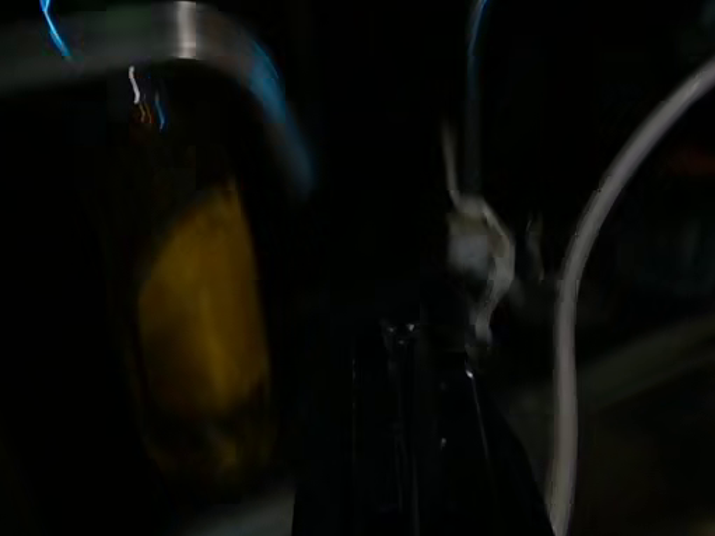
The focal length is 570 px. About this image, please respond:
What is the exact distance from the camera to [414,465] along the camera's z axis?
0.073 metres

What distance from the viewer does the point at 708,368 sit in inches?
18.30

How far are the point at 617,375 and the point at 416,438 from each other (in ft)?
1.369

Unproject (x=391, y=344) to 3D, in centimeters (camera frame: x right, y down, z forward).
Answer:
(0.5, 1.1, 8.5)

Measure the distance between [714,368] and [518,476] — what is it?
47.5cm

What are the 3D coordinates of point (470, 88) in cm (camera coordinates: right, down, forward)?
(7.0, -11.1, 35.8)

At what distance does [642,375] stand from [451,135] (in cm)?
24.7

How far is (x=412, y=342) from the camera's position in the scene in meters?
0.085

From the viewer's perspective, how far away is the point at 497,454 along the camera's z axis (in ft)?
0.236

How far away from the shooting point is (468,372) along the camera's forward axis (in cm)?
8.2

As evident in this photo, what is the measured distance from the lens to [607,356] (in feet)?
1.466

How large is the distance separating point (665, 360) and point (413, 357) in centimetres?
44.6

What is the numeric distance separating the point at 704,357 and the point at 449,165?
274mm

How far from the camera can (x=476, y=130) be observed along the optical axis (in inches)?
14.34

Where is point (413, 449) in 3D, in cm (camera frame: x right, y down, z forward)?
(0.7, 2.3, 7.5)

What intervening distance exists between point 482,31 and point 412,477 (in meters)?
0.334

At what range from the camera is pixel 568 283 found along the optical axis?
1.108ft

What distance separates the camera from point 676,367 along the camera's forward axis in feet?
1.513
